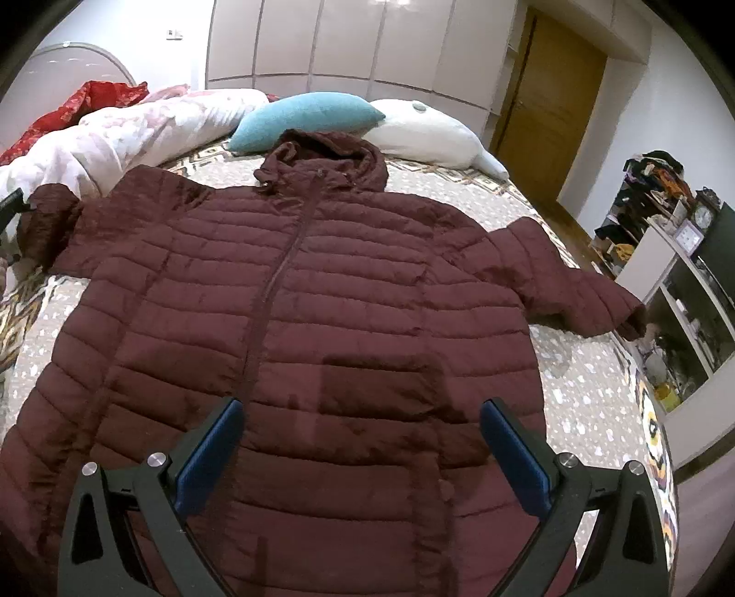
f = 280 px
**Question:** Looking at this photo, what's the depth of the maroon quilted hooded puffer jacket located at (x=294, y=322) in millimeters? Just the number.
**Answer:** 233

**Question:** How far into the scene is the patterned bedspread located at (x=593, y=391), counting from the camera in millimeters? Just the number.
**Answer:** 250

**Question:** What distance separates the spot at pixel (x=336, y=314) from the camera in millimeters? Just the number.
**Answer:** 244

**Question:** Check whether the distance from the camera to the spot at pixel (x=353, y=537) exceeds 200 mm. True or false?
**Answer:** False.

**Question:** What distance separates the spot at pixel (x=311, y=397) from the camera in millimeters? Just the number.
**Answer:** 196

